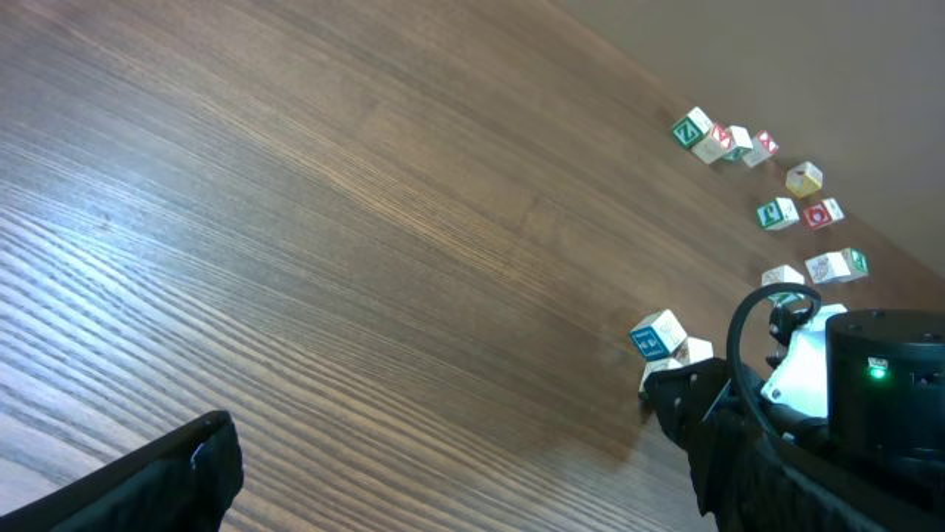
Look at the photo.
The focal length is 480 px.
Prompt: which way to nudge the arm for the blue-lettered cube located at <657, 334>, left or right
Tell me briefly.
Response: Right!

Prompt: how far forward must the claw go to be level with the blue-lettered cube located at <657, 334>
Tell me briefly.
Response: Roughly 0.267m.

